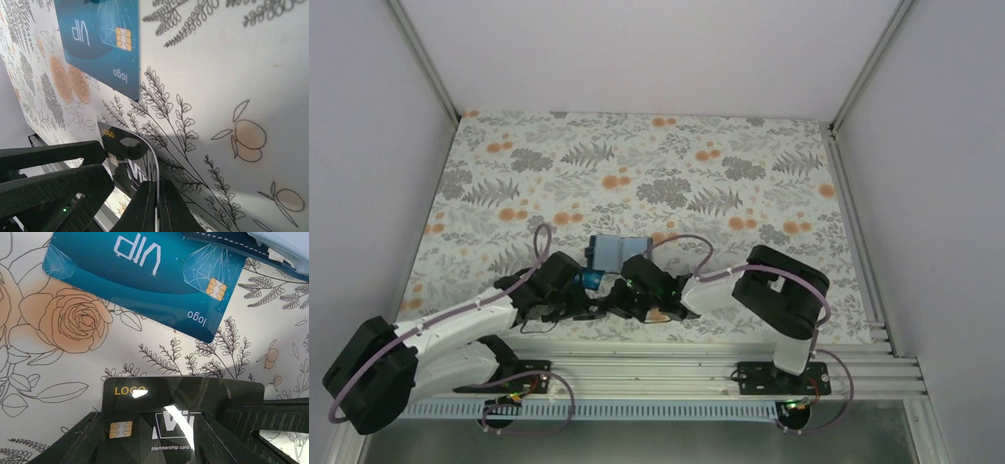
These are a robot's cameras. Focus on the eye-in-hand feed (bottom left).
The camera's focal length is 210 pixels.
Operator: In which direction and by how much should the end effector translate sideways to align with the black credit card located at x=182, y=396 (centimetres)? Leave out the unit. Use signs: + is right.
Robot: 1.7
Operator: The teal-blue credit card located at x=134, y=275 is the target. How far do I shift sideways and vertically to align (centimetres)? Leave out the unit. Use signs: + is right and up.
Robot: (-0.7, 6.1)
